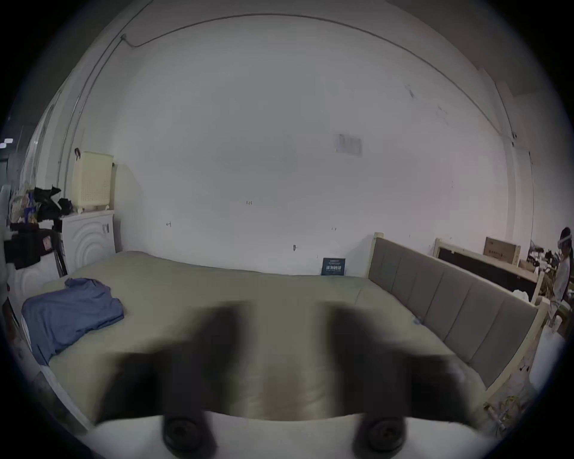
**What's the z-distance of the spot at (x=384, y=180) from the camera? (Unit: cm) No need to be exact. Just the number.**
114

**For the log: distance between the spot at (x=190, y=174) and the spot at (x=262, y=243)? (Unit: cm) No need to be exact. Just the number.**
74

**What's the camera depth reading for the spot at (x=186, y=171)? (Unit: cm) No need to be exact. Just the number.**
106

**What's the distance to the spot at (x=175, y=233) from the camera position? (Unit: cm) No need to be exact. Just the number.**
112

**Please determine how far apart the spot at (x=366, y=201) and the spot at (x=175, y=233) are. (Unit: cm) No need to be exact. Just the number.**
146

